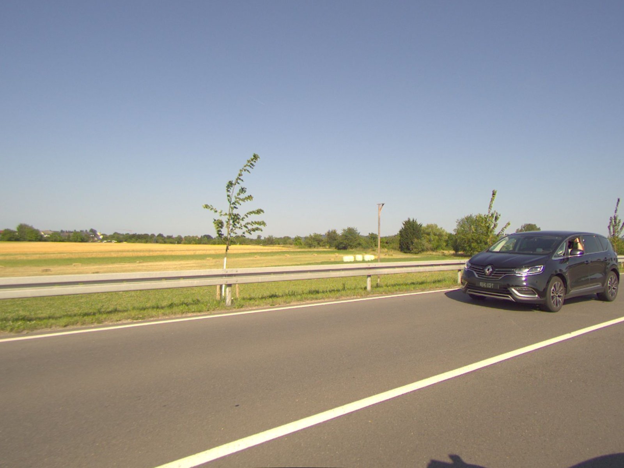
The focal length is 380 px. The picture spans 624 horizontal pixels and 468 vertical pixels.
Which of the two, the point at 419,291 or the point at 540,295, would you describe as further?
the point at 419,291

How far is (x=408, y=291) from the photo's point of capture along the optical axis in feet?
32.9

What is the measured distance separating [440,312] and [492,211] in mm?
14906

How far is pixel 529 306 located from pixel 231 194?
8.38 metres

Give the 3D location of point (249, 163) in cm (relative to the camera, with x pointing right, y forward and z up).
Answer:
(-191, 1166, 205)

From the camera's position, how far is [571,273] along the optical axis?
8749 millimetres

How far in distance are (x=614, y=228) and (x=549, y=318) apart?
91.2ft

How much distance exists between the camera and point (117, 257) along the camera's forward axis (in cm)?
6418

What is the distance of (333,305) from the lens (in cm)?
780

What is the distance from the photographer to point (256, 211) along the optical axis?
11.7 metres

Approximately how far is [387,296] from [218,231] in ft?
16.9

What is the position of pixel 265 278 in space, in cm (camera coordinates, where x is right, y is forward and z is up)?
(-102, 828, -92)

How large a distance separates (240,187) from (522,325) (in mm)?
8527

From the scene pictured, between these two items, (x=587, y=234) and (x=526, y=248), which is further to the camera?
(x=526, y=248)

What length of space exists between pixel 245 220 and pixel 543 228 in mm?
8171

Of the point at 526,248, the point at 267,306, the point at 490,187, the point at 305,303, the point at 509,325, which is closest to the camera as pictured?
the point at 509,325

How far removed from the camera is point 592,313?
25.1 ft

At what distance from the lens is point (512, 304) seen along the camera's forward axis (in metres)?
8.36

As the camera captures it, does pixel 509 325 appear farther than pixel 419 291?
No

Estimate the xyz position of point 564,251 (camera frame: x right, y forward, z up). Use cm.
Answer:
(551, 855, -37)

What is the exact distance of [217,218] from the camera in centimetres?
1051

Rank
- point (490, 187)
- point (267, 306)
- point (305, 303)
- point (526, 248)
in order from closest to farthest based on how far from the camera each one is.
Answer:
point (267, 306)
point (305, 303)
point (526, 248)
point (490, 187)

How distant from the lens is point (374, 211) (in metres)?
15.9
